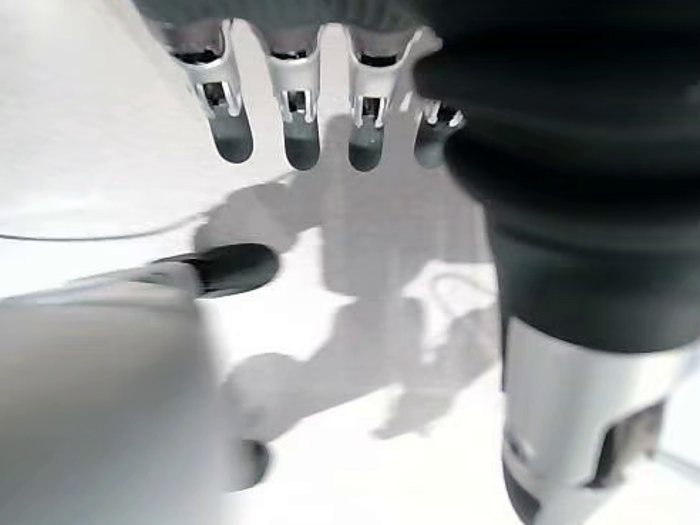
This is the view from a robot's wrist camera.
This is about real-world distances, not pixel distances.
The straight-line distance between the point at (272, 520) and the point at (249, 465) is 9.8 centimeters.
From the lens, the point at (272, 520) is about 65.1 centimeters away.
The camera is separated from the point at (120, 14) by 60.1 centimeters.
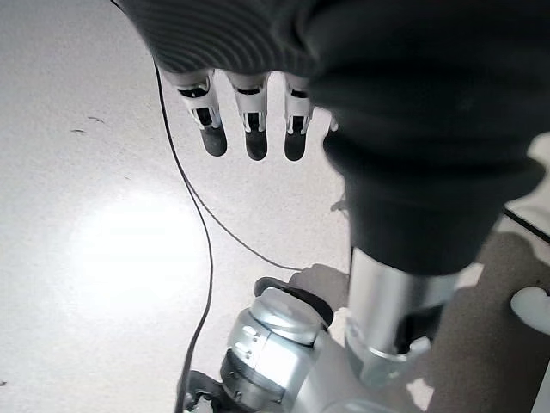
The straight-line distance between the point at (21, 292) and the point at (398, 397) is 93.2 centimeters.
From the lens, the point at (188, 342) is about 61.2 centimeters away.
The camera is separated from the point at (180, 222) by 64.3 centimeters.
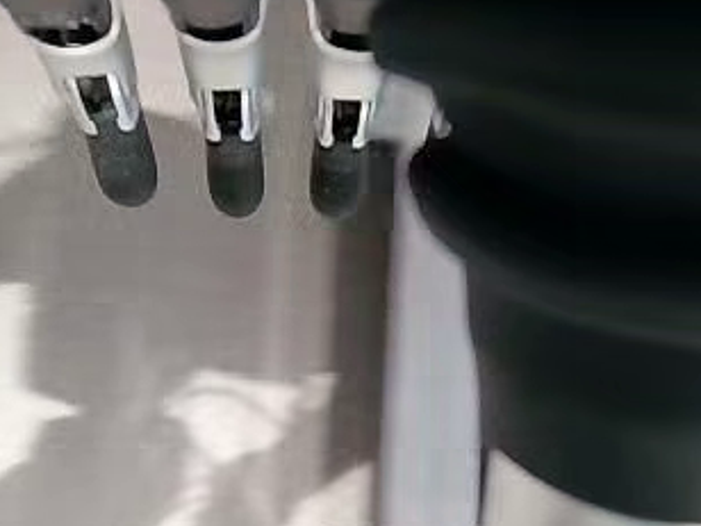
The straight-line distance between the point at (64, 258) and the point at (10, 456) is 19.3 centimeters.
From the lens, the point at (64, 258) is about 64.4 centimeters away.
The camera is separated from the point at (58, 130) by 65.1 centimeters.
